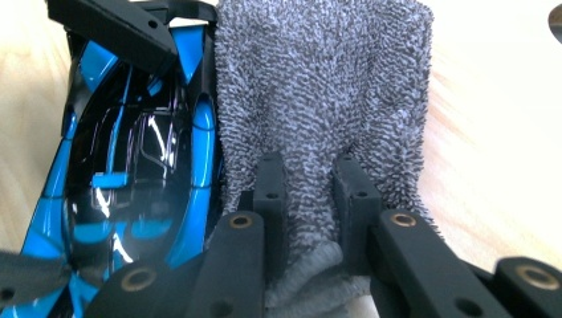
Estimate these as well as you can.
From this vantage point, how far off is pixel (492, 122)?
13.6 cm.
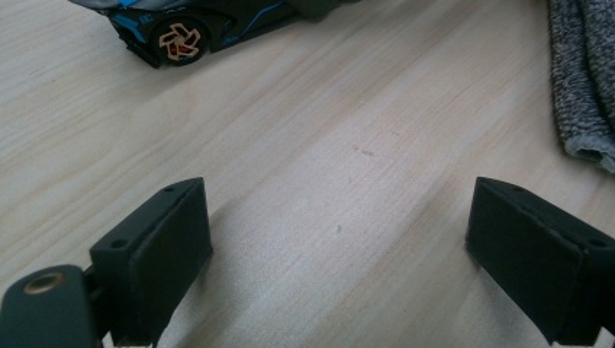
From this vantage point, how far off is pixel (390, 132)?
12.1 cm.
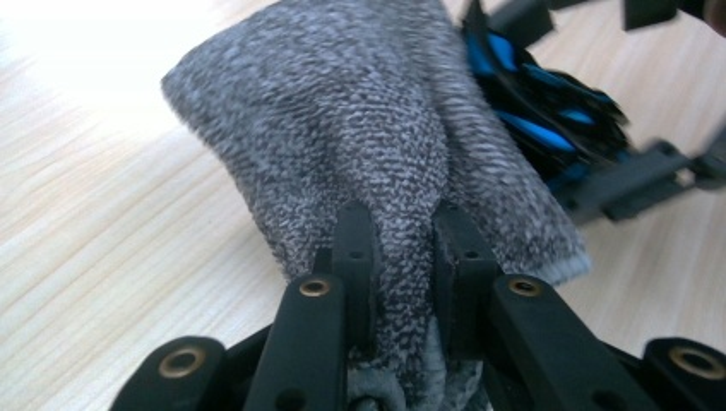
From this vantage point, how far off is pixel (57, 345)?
16.3 cm.
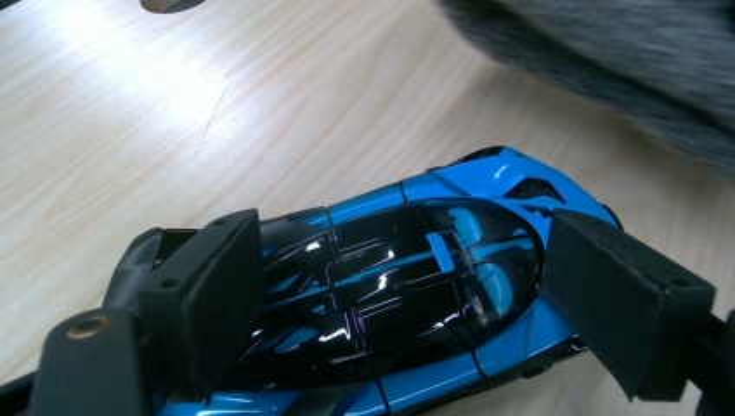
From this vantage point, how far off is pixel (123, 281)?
8.3 cm.
